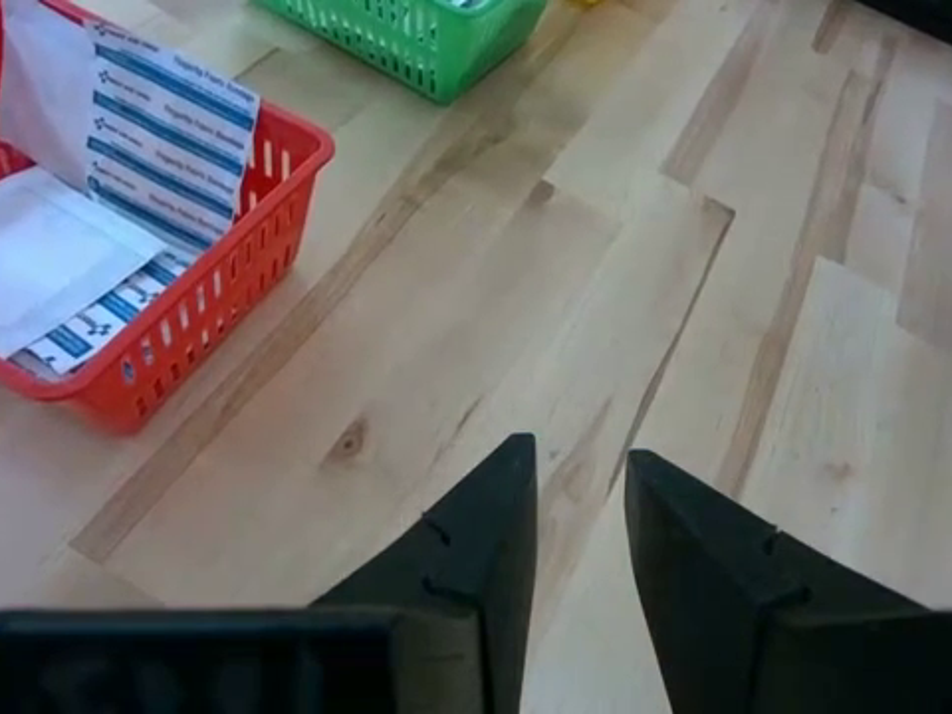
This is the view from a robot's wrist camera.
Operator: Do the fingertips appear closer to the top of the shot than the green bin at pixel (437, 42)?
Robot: No.
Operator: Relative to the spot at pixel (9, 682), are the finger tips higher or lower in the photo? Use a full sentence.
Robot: In the photo, the finger tips appear higher than the spot at pixel (9, 682).
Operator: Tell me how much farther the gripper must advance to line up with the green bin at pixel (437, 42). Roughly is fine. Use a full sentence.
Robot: Projected onto the approach axis, the distance from the fingertips to the green bin at pixel (437, 42) comes to 21 cm.
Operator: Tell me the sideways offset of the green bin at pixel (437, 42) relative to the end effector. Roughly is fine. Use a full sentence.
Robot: For the fingers to line up with the green bin at pixel (437, 42), the hand should shift 5 cm to the left.
